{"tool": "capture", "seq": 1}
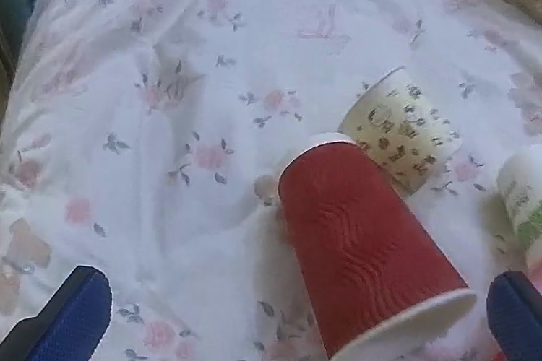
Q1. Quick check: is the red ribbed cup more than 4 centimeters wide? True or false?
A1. true

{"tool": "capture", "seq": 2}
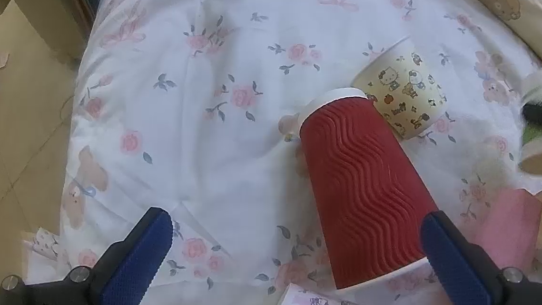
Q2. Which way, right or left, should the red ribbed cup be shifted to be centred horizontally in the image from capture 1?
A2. left

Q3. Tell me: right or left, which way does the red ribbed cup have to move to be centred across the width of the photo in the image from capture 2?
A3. left

